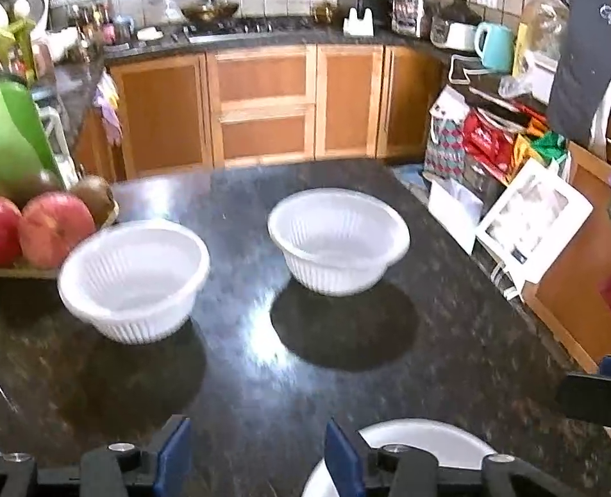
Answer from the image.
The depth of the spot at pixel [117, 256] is 0.41 m.
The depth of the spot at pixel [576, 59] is 1.28 m.
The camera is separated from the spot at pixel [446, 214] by 2.15 m.
